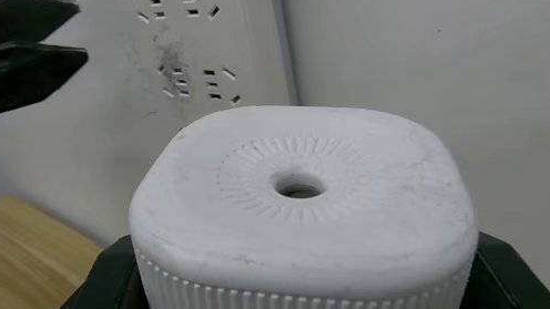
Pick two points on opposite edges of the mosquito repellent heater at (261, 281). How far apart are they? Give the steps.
Real size ≈ 5.0 cm
Edges: (142, 281), (467, 281)
Size in pixels = 467 − 142 = 325 px
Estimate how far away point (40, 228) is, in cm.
58.9
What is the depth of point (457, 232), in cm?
6.2
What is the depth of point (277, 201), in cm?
7.0
